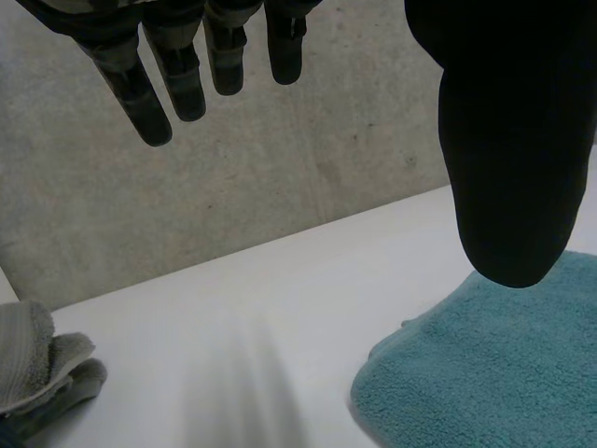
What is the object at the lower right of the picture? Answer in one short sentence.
It is a teal cloth that looks like a towel.
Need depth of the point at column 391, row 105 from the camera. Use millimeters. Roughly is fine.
Roughly 724 mm.
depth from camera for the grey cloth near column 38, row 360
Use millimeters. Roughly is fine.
Maybe 303 mm.
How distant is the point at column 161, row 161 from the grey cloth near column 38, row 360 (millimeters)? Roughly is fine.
Around 406 mm, point to point.
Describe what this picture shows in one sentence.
Black robot fingers reach in from the top over a white surface with a teal cloth on the right and a greyish cloth on the left, in front of a grey concrete-looking wall.
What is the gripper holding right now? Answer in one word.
Nothing
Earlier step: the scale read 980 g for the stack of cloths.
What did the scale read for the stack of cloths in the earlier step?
980 g
